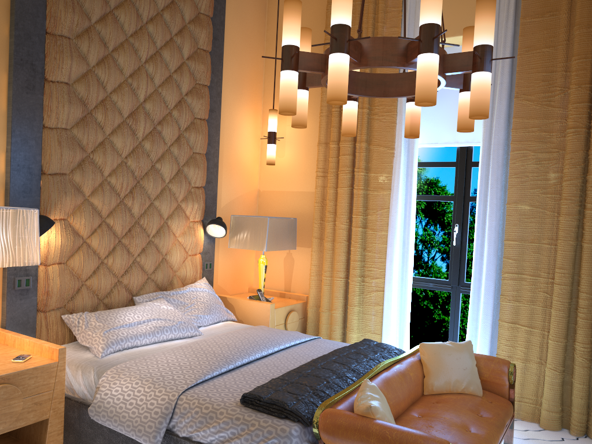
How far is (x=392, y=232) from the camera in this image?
4369 millimetres

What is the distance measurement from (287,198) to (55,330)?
2517mm

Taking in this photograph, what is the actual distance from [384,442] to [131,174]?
2652 millimetres

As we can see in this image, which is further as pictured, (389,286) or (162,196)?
(389,286)

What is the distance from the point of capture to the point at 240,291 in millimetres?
5160

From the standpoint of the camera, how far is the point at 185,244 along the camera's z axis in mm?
4341

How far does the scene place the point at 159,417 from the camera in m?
2.56

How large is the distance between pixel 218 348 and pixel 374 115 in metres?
2.44

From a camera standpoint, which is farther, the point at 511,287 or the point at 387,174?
the point at 387,174

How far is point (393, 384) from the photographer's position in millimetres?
2849

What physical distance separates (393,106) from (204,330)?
242 centimetres

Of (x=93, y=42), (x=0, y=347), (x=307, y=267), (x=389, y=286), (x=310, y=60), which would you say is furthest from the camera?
(x=307, y=267)

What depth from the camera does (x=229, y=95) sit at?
4.82 m

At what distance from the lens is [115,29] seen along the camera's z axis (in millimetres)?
3582

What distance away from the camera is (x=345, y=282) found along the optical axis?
4.59 meters

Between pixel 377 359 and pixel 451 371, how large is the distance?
0.46 metres

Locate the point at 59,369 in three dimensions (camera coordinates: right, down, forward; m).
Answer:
(-1.25, 0.73, 2.71)

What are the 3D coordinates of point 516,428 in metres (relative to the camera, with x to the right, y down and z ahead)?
(1.59, 1.41, 3.69)

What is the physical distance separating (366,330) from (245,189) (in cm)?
182

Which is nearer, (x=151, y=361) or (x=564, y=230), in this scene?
(x=151, y=361)

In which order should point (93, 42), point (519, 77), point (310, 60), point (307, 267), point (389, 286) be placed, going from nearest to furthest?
1. point (310, 60)
2. point (93, 42)
3. point (519, 77)
4. point (389, 286)
5. point (307, 267)

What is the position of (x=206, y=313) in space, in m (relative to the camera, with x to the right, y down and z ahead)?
(-0.71, 0.64, 4.06)

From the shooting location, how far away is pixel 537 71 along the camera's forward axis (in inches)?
149
